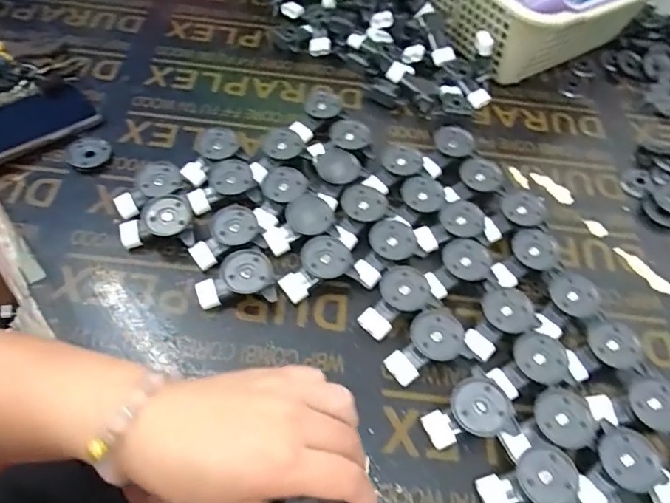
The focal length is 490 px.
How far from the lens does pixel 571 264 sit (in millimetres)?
491

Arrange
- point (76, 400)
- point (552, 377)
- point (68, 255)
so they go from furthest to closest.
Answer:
point (68, 255), point (552, 377), point (76, 400)

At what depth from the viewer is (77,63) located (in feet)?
1.927

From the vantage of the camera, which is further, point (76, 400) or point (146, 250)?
point (146, 250)

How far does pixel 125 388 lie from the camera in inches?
10.30

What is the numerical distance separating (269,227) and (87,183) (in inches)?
7.60

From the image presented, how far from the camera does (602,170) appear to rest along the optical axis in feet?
1.906

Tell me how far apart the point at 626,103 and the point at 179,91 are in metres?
0.558

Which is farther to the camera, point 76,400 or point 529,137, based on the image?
point 529,137

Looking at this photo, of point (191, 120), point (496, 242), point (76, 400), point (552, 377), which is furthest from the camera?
point (191, 120)

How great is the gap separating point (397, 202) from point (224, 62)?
0.286 m

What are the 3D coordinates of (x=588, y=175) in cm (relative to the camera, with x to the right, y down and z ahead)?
(28.8, -8.6, 57.3)

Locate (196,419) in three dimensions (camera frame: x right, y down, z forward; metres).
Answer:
(-0.074, 0.090, 0.256)

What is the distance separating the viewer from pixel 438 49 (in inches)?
24.21

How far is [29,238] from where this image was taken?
45.0cm

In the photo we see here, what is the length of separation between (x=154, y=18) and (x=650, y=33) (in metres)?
0.674

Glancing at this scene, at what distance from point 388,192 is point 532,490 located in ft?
0.973

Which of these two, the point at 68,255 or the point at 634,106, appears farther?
the point at 634,106

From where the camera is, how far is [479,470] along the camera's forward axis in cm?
37.3

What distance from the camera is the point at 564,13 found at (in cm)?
53.3

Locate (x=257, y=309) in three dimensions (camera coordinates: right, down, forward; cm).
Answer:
(-6.9, 5.2, 43.4)

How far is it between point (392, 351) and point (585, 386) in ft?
0.551

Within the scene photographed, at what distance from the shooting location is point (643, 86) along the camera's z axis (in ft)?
2.183
